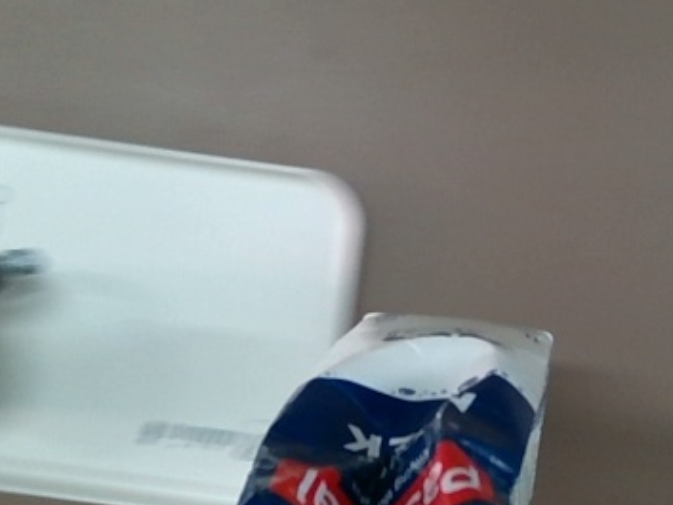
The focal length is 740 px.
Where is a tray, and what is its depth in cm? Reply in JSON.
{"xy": [163, 296], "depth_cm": 45.6}
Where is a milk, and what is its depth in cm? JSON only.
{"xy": [391, 484], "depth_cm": 12.9}
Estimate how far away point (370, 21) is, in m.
0.447
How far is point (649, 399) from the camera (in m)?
0.466
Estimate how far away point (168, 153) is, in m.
0.449
